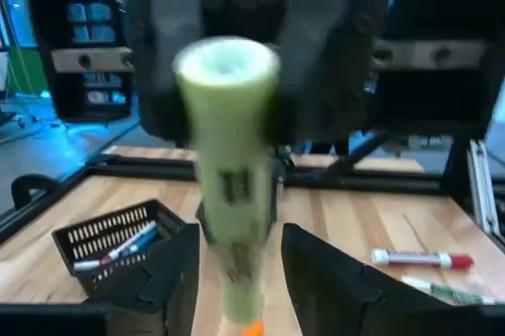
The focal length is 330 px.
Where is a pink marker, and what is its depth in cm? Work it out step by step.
Location: (442, 260)
Opposite edges: (371, 256), (473, 262)
Size in pixels = √((473 − 371)² + (262 − 256)²) = 102 px
Physical size ≈ 12.4 cm
Distance from the camera = focal length × physical size ÷ size in pixels = 330 × 12.4 ÷ 102 = 40.1 cm
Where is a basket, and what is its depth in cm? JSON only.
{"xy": [88, 239], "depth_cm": 45.3}
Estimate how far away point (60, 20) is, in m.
0.139
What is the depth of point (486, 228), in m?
0.489
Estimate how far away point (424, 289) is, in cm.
37.7
